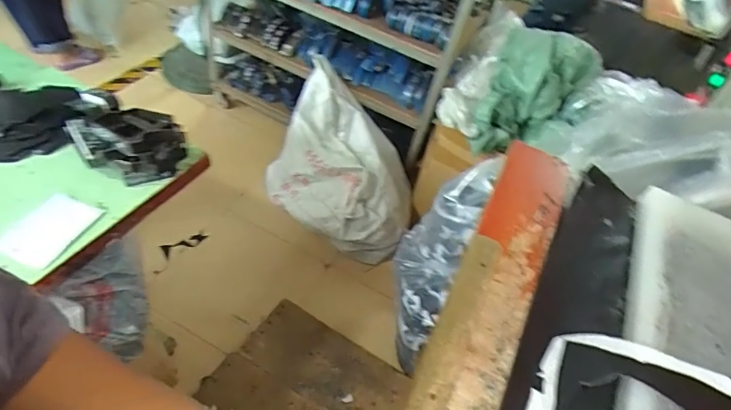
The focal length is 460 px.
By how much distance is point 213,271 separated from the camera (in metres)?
1.70

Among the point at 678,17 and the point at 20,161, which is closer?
the point at 20,161

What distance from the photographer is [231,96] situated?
2.08 meters

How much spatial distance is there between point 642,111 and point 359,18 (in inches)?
39.57

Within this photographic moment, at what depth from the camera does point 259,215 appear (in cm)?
181.5

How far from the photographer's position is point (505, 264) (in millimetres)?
669

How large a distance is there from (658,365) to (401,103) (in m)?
1.47

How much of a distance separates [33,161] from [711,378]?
117.1 cm

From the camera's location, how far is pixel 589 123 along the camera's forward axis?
1097mm

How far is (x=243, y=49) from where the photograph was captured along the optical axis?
1916 millimetres

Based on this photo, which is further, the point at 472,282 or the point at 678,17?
the point at 678,17

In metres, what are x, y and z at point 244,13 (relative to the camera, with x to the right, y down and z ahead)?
(-0.470, -0.747, 1.793)

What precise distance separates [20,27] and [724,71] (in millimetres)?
2373

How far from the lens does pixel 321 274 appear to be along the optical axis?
70.75 inches

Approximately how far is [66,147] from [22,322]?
0.71m

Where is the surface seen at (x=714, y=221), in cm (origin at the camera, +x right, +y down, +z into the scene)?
(58.3, 2.7, 77.1)

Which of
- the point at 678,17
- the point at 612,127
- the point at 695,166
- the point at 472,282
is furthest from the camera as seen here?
the point at 678,17

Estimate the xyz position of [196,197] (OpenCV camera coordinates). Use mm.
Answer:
(-649, -30, 1771)

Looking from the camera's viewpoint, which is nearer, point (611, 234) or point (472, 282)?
point (472, 282)

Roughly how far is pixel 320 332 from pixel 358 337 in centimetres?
25.6

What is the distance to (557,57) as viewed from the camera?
1446 mm

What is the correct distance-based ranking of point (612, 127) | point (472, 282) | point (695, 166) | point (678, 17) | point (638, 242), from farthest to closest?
point (678, 17) > point (612, 127) > point (695, 166) > point (638, 242) > point (472, 282)

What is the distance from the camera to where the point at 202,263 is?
168.9 centimetres
